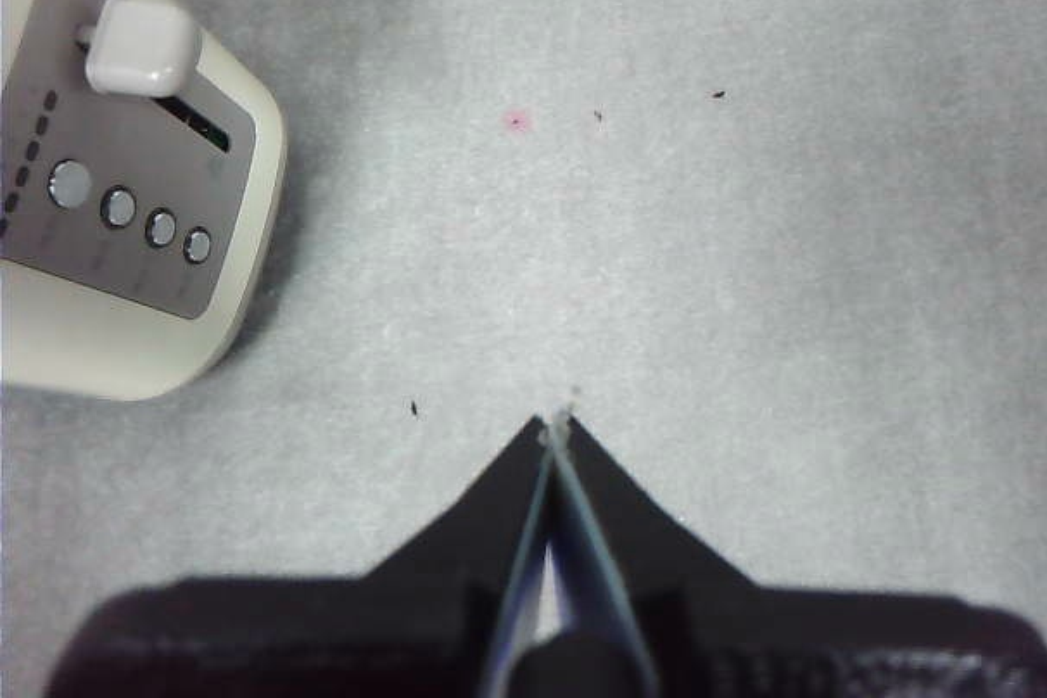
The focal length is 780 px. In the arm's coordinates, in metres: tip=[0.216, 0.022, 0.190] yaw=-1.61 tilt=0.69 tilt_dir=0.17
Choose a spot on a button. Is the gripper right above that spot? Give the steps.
Button: pixel (71, 180)
Where the gripper would land: (638, 482)
Offset right in the picture ≈ -0.152 m
Offset up in the picture ≈ 0.077 m
Picture right, in the arm's axes = (cos(yaw), sin(yaw)) = (cos(-1.61), sin(-1.61)) = (-0.039, -0.999)
Picture up, in the arm's axes = (-sin(yaw), cos(yaw)) = (0.999, -0.039)
Move = offset right × picture right + offset up × picture up = -0.152 × (-0.039, -0.999) + 0.077 × (0.999, -0.039) = (0.083, 0.149) m
Target = tip + move = (0.216, 0.022) + (0.083, 0.149) = (0.299, 0.171) m
Length of the move = √(0.083² + 0.149²) = 0.171 m
Lined up (within 0.02 m)? 0.171 ≥ 0.02, so no
